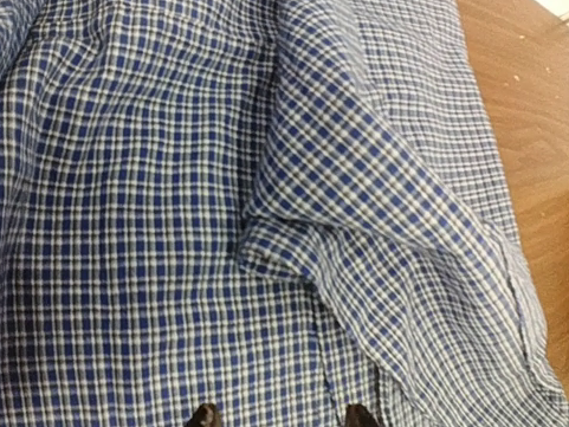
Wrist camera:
Taking 30 cm as the threshold, is the point at (x=98, y=196) beyond it from the camera?
no

Is the point at (x=70, y=373) less than 7 cm from the camera?
no

Now find how far the point at (x=10, y=180) is from the point at (x=47, y=419). Answer in cm. Leave out the unit.
8.6

